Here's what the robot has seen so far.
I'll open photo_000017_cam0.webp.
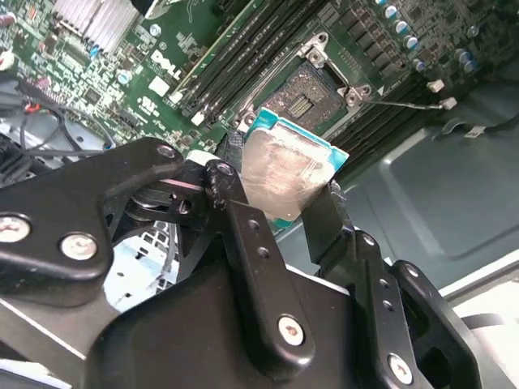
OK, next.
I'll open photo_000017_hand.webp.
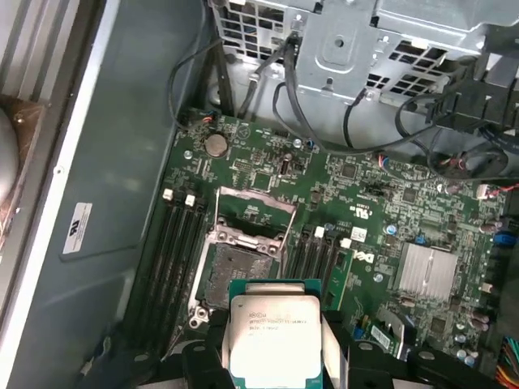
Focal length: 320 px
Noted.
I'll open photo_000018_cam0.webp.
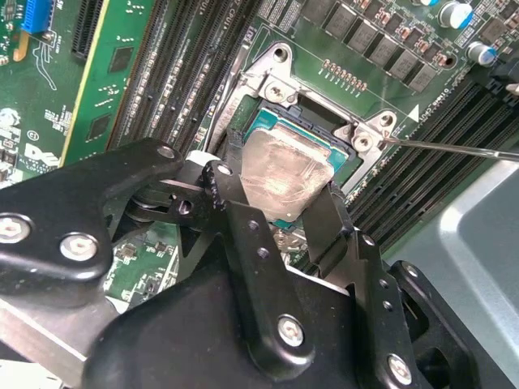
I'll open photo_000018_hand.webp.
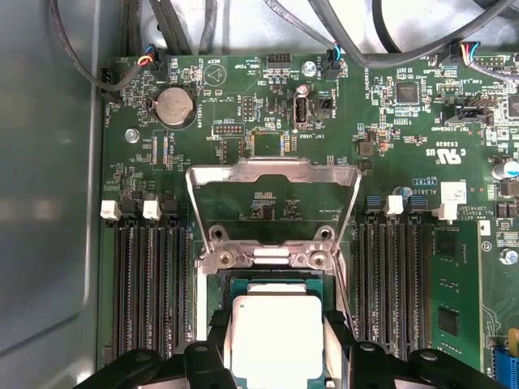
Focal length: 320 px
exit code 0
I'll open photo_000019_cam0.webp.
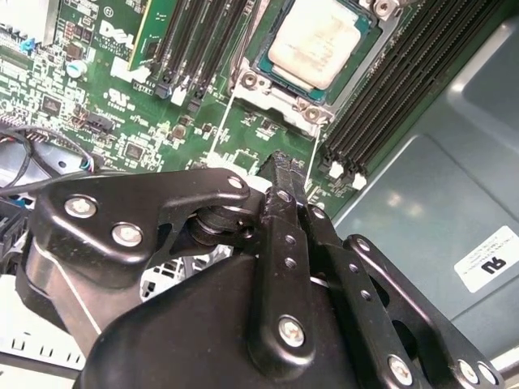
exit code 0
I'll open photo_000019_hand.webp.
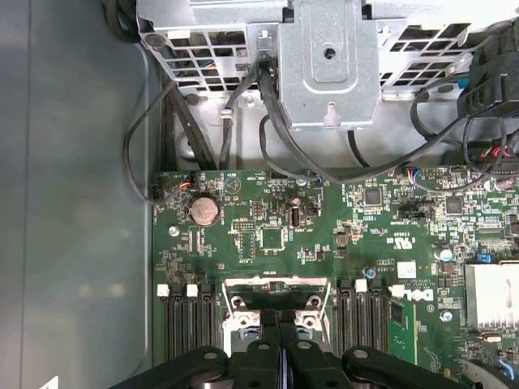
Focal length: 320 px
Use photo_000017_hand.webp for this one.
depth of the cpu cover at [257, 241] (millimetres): 282
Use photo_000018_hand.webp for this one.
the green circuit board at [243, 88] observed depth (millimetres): 172
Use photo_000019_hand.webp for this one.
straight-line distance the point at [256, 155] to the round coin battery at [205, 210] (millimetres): 60
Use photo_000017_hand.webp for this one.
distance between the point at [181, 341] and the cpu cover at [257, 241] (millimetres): 114
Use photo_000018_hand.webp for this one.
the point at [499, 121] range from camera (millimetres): 167
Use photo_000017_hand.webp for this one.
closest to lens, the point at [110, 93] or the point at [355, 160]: point at [110, 93]
